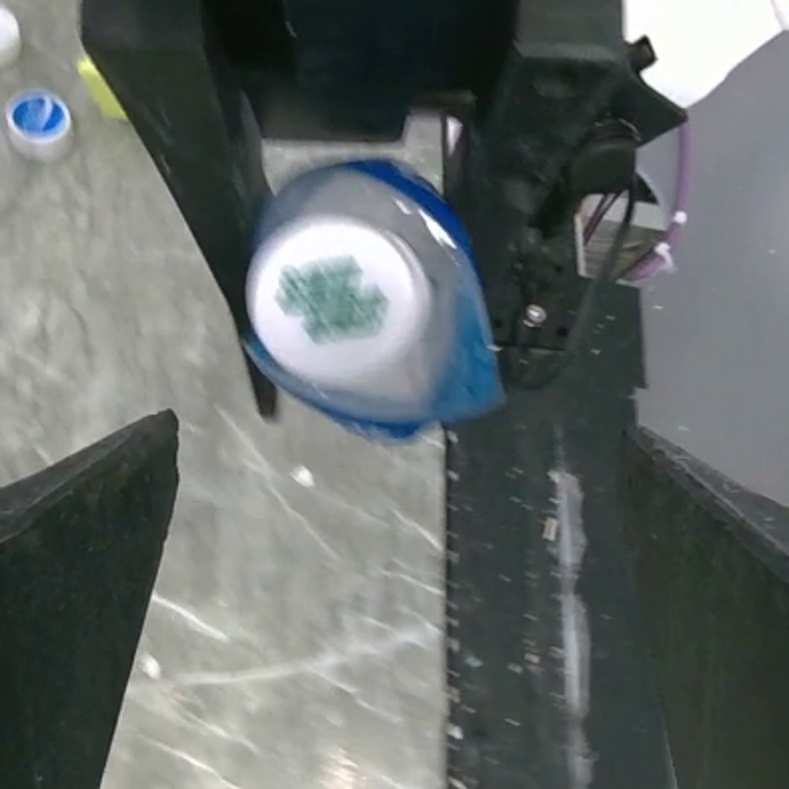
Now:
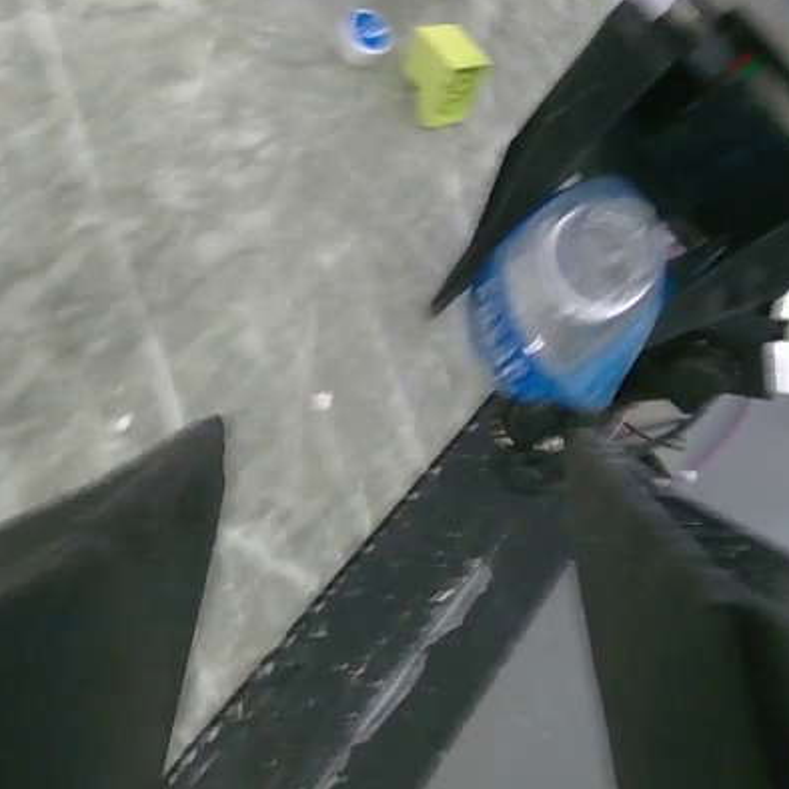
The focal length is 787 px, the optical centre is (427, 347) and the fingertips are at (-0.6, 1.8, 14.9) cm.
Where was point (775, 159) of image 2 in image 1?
out of view
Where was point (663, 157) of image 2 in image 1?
[328, 79]
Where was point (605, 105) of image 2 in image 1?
[195, 113]
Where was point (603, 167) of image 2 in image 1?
[288, 139]
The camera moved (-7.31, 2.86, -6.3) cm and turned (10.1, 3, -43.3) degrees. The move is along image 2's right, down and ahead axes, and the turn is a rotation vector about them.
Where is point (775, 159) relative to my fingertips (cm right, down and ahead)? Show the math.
Same point in image 1: out of view, so can't triangulate
Depth ≈ 21.5 cm
Right of the camera = (x − centre x) × depth / focal length = (775 − 427) × 21.5 / 787 = 9.5 cm
Down from the camera = (y − centre y) × depth / focal length = (159 − 347) × 21.5 / 787 = -5.1 cm
From the fingertips = (right, down, depth) − fingertips = (9.5, -5.1, 21.5) − (-0.6, 1.8, 14.9) = (10.1, -6.9, 6.6) cm
Would the fingertips close on that exact spot? no
